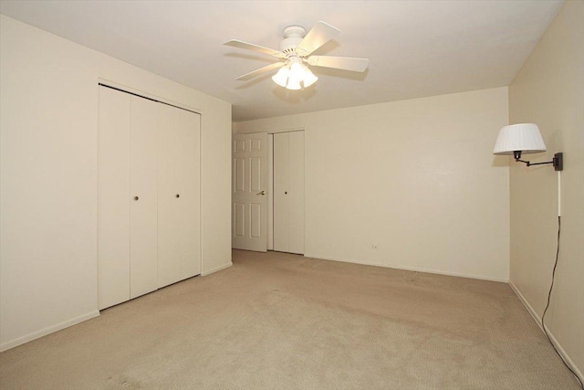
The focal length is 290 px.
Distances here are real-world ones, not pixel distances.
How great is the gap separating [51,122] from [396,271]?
13.3ft

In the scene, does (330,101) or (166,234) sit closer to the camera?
(166,234)

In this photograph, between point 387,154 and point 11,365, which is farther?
point 387,154

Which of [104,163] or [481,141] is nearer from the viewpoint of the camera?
[104,163]

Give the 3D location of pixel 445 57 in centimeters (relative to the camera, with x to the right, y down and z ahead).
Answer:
(145, -129, 274)

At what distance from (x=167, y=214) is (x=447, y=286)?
10.9 ft

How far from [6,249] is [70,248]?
0.40 metres

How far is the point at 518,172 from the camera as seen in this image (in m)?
3.05

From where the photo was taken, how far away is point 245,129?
5.39 m

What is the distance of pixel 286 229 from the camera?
200 inches

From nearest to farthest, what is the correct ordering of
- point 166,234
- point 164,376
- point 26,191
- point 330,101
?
point 164,376, point 26,191, point 166,234, point 330,101

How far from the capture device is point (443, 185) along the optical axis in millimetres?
3826

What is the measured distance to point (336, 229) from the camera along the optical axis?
179 inches

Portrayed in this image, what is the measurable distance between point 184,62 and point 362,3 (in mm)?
1765

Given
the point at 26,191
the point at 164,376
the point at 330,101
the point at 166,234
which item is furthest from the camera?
the point at 330,101

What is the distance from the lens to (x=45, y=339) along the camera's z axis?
2.18 m

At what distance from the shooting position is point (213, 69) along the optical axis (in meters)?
2.99

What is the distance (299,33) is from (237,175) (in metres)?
3.48

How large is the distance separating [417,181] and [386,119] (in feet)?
3.23

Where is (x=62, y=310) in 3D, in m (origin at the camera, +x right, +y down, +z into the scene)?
(-1.85, 0.93, 2.34)

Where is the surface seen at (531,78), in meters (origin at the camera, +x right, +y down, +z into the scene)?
(2.18, -1.06, 2.64)

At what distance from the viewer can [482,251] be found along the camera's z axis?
3619mm

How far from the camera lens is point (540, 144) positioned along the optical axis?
6.55 feet
